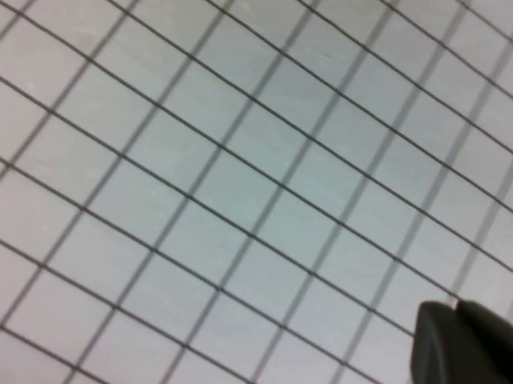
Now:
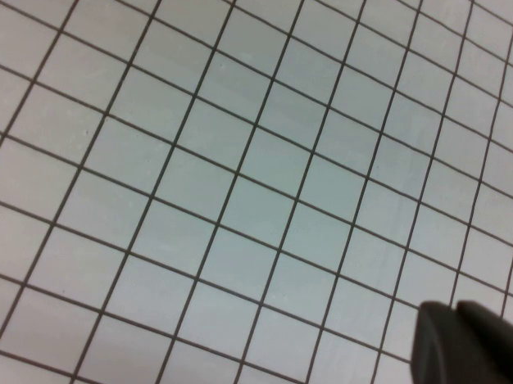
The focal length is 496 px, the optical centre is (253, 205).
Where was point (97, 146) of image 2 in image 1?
[174, 230]
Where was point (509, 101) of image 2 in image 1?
out of view
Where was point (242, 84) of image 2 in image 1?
[333, 178]
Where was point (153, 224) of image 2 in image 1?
[218, 321]
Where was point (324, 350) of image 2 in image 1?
out of view
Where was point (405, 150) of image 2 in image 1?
[499, 269]
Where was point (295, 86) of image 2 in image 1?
[389, 185]
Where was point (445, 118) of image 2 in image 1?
out of view
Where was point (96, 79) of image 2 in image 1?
[184, 159]
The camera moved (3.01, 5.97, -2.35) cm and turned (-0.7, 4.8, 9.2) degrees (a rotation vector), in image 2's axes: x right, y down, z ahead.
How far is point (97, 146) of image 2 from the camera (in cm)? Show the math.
Match in image 1: (174, 230)
Lens distortion: small
Without the rotation = (174, 230) rotated by (0.7, -4.8, -9.2) degrees = (136, 240)
Parallax in y = 240 - 146 = 94 px
Pixels from centre = 240 - 205 = 35 px
Depth = (focal length · move down - pixels from centre · move ahead) / parallax = (496 · 5.97 - 35 · (-2.35)) / 94 = (2961.12 - (-82.25)) / 94 = 3043.37 / 94 = 32.4 cm
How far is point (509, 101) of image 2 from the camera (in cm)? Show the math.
Match in image 1: out of view, so can't triangulate
Depth by eye ≈ 44.4 cm
